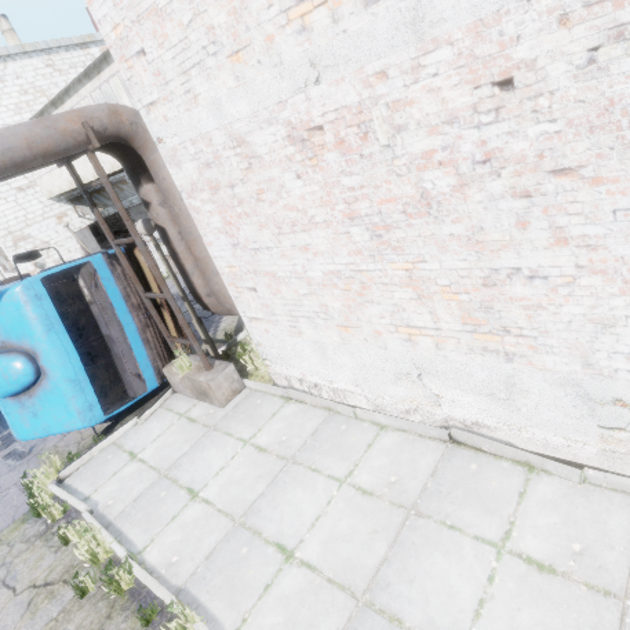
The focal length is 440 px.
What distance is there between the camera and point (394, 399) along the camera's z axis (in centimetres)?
616

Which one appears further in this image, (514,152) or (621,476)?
(621,476)

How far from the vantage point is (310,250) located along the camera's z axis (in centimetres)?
550

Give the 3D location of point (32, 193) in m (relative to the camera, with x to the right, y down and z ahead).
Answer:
(-13.74, -6.02, 21.82)

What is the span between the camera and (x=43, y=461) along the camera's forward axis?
29.8 feet

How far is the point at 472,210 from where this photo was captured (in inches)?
150

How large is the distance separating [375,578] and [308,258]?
139 inches

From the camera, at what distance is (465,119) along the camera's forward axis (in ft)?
11.1

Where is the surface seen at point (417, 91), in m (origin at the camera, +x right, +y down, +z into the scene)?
(0.86, -1.88, 3.50)

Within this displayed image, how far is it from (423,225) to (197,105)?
3.24m

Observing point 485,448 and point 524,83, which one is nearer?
point 524,83

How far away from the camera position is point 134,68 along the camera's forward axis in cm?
568

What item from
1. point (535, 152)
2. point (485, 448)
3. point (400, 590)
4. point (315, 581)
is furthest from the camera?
point (485, 448)

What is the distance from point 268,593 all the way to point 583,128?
17.0 ft

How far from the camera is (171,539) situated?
6076 millimetres

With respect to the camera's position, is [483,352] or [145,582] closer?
[483,352]

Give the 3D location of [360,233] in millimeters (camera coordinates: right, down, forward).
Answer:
(517, -919, 4817)

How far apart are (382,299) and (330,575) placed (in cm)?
293

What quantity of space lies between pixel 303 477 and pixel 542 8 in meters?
5.61

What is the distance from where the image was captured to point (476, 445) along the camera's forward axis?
5.36 m

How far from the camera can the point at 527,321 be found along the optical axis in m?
4.11

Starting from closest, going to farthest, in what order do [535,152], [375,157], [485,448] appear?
[535,152]
[375,157]
[485,448]

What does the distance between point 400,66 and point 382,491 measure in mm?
4564
